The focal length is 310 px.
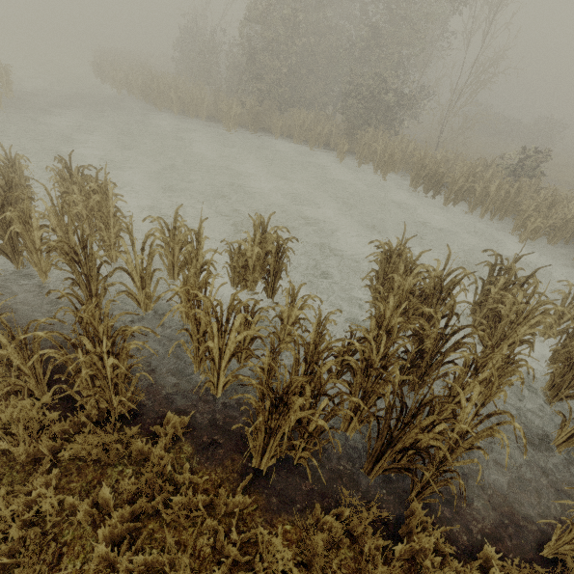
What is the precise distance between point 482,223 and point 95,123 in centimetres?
1920

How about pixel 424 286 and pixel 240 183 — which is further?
pixel 240 183

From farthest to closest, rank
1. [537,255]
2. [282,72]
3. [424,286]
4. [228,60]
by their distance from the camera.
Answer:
1. [228,60]
2. [282,72]
3. [537,255]
4. [424,286]

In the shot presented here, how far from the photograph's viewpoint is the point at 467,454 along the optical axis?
185 inches

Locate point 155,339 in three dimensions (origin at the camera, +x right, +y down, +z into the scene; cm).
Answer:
(-230, 91, 538)

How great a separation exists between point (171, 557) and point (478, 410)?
364 cm

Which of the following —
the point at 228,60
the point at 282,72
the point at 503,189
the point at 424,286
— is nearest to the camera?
the point at 424,286

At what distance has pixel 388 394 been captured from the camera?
136 inches

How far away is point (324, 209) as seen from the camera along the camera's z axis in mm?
11613

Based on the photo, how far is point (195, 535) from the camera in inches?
131

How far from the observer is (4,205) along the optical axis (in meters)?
5.49

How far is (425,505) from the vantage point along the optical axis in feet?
13.2

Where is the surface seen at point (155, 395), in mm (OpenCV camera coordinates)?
(-1930, 1580, 4527)

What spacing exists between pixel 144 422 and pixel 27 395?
4.93 ft

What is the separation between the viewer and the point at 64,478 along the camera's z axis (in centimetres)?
350

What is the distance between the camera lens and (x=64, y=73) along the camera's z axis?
26420 millimetres

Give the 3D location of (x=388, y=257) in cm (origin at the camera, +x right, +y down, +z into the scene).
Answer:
(218, -65, 669)

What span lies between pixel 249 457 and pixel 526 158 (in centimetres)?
1896

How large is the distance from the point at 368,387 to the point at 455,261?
748cm

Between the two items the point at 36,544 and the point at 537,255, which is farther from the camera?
the point at 537,255

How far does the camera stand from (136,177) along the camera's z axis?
36.4 feet

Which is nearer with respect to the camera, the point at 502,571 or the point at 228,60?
the point at 502,571
